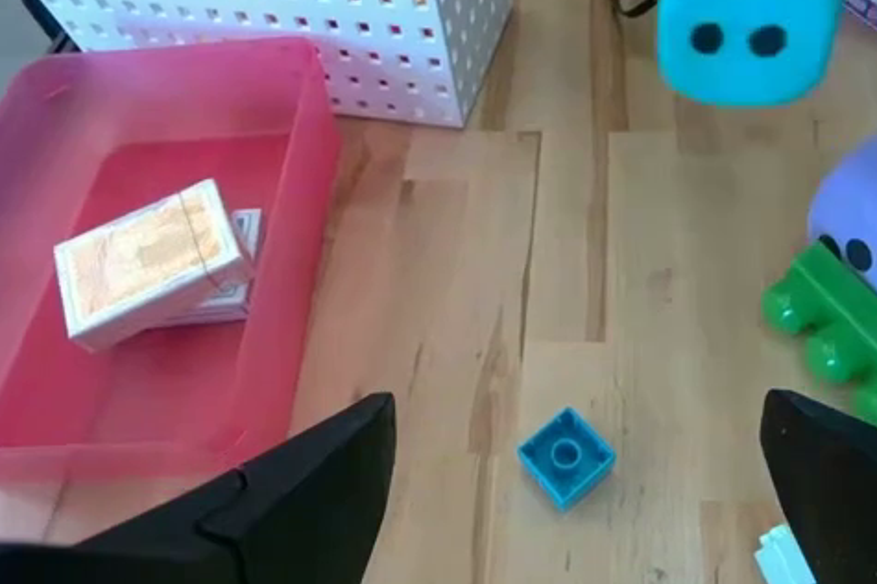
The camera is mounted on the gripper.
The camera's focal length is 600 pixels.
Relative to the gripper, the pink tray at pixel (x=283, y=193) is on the left.
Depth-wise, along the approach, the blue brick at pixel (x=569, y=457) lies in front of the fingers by 13.8 cm.
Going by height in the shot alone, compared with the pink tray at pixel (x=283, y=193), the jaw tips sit lower.
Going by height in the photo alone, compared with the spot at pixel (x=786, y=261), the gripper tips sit lower.
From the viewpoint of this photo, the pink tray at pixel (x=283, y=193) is 29.6 cm away.
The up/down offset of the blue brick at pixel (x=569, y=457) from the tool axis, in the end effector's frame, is 10.1 cm down.
